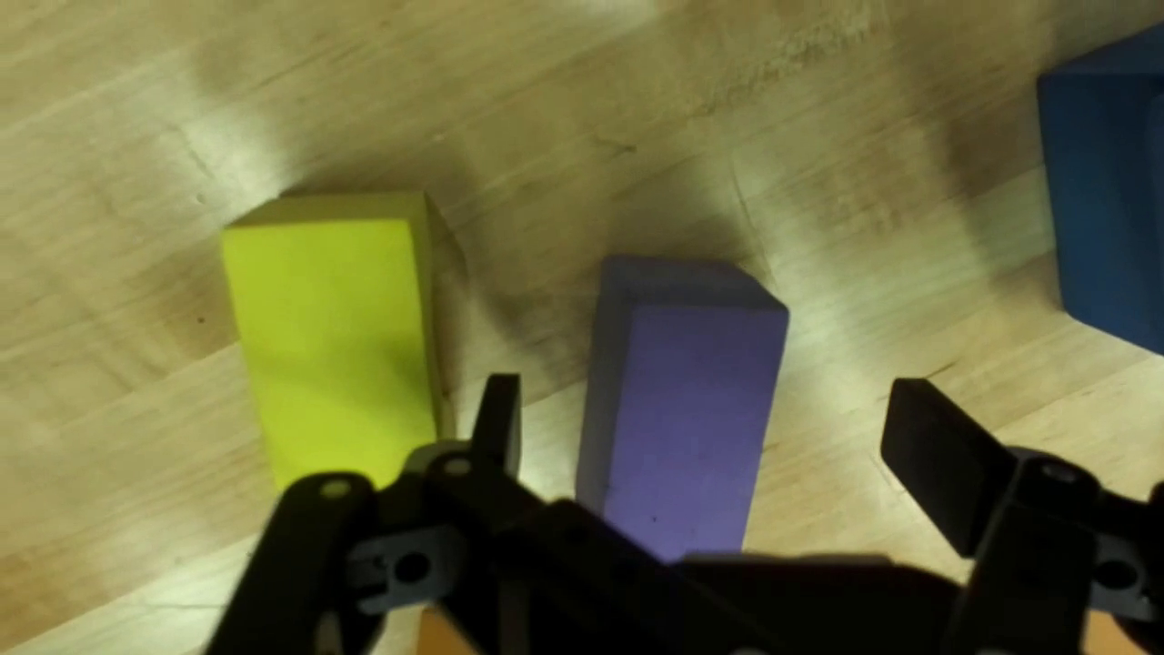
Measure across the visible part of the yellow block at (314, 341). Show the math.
Actual span ≈ 3.8 cm
Endpoints: (241, 343), (432, 338)
Span in the image = √((432 − 241)² + (343 − 338)²) = 191 px
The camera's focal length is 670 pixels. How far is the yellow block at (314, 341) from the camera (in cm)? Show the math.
Depth = focal length × actual span ÷ span in the image = 670 × 3.8 ÷ 191 = 13.3 cm
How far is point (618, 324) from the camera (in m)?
0.155
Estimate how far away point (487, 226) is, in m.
0.170
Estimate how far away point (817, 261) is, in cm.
18.5
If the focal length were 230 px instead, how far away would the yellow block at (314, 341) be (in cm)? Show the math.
Depth = focal length × actual span ÷ span in the image = 230 × 3.8 ÷ 191 = 4.6 cm
